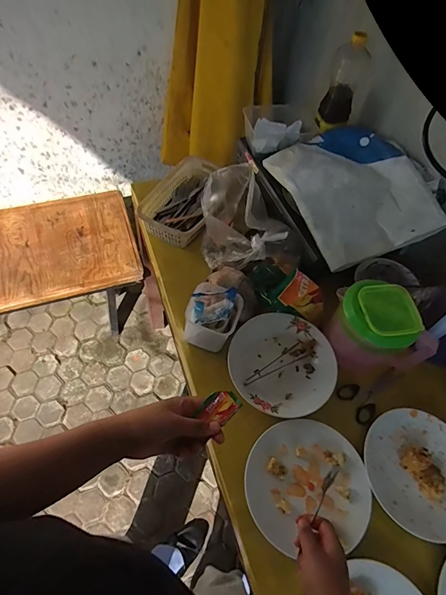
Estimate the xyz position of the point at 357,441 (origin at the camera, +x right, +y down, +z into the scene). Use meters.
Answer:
(0.246, 0.262, 0.653)

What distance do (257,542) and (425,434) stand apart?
1.203 feet

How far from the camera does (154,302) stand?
53.22 inches

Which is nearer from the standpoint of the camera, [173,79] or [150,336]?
[173,79]

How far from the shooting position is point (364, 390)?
2.321 feet

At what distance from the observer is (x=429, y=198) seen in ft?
2.51

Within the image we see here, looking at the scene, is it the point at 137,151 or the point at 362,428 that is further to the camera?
the point at 137,151

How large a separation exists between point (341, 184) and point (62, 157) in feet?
3.12

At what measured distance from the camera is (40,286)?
3.511 ft

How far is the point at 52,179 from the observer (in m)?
1.29

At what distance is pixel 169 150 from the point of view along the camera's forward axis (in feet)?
4.06

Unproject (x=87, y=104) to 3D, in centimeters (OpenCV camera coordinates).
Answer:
(-41.8, -59.8, 111.6)

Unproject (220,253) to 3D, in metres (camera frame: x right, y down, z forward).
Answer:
(-0.006, -0.098, 0.809)

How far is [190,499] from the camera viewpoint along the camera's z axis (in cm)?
126.2

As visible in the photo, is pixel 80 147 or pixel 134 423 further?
pixel 80 147

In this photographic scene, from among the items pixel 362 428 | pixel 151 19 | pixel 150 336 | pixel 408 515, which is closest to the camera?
pixel 408 515

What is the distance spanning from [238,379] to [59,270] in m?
0.72

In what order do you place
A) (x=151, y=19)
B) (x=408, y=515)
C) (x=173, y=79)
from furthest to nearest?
(x=173, y=79)
(x=151, y=19)
(x=408, y=515)

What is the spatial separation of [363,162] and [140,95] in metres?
0.74

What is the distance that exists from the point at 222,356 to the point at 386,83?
753 mm

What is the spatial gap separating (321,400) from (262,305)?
21.9 centimetres

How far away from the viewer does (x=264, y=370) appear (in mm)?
680

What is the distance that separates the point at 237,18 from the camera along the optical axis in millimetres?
963
